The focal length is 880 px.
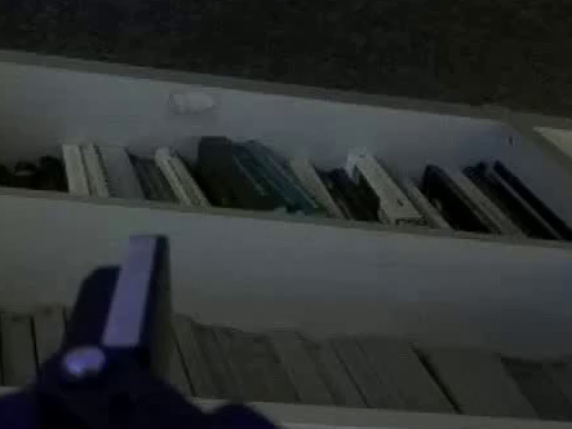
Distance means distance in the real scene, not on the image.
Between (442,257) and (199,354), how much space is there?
280mm

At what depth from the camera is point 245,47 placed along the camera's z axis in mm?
1310

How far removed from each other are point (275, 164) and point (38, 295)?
0.442 metres

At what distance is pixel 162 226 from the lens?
2.948ft

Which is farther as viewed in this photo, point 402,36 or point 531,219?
point 402,36

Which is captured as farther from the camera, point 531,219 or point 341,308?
point 531,219

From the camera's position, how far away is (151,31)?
4.188 feet

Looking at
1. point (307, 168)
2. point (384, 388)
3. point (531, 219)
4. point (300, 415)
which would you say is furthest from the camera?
point (307, 168)

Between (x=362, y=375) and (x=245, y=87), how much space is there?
515 millimetres

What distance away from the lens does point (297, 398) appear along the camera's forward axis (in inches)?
34.20

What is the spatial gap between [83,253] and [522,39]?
2.661ft

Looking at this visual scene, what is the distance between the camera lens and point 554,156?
122.1 cm

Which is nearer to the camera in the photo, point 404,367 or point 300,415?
point 300,415

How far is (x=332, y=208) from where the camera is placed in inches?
45.39

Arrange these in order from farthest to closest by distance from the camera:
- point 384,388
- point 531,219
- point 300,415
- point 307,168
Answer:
point 307,168
point 531,219
point 384,388
point 300,415

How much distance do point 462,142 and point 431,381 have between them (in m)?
0.507

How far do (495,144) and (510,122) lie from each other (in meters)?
0.041

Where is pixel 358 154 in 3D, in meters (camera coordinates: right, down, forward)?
(0.107, -0.090, 1.319)

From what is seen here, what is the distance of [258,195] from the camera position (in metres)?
1.116

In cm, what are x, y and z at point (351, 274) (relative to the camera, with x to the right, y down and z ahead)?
(7.0, 6.4, 95.6)

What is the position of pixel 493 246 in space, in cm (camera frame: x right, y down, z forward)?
(22.3, 3.3, 97.1)

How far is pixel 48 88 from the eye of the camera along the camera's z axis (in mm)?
1207

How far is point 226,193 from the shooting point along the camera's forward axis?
1150mm
